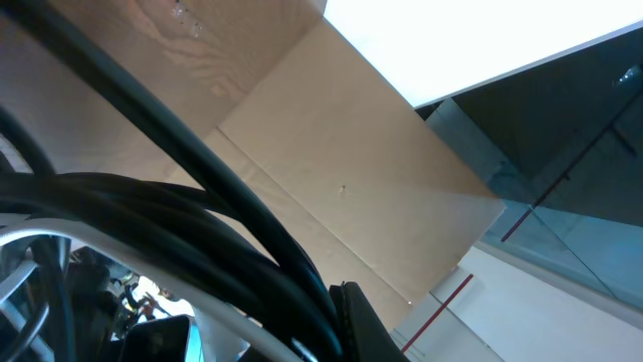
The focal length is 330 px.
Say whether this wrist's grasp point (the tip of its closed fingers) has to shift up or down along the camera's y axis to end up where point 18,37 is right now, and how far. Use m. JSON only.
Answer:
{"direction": "up", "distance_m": 0.132}

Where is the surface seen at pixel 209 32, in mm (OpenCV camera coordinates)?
(-153, -198, 432)

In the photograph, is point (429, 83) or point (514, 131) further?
point (514, 131)

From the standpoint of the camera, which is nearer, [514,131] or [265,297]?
[265,297]

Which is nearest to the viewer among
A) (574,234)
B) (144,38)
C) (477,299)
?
(144,38)

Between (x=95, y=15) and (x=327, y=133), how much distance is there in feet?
2.207

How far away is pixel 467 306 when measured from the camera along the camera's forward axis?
289.8 cm

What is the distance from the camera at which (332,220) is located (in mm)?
932

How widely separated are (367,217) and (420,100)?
1.158 feet

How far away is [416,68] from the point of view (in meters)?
0.739

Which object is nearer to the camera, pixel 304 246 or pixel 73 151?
pixel 73 151

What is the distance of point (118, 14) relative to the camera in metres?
0.277

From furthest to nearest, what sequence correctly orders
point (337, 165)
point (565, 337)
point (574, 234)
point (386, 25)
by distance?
point (574, 234)
point (565, 337)
point (337, 165)
point (386, 25)

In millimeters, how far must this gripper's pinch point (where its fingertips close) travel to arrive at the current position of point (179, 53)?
413

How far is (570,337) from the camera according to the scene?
5.161 ft

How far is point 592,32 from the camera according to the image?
15.07 inches

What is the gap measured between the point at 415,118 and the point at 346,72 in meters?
0.230

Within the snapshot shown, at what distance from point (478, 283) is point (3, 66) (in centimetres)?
319.0

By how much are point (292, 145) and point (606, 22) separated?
2.218 feet

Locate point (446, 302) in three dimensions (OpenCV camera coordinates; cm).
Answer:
(112.1, 110.4, 297.4)

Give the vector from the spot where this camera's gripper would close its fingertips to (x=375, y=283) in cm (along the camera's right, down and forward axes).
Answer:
(15.2, 26.5, 86.6)

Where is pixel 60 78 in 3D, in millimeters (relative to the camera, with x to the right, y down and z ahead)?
(-229, -89, 281)

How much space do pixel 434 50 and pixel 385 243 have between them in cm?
54.1

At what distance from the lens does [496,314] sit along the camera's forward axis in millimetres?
2382

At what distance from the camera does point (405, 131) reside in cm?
91.6

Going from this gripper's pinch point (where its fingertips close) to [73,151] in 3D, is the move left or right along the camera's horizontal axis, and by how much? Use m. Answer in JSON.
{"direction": "left", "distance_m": 0.298}

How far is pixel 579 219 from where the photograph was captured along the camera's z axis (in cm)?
249.6
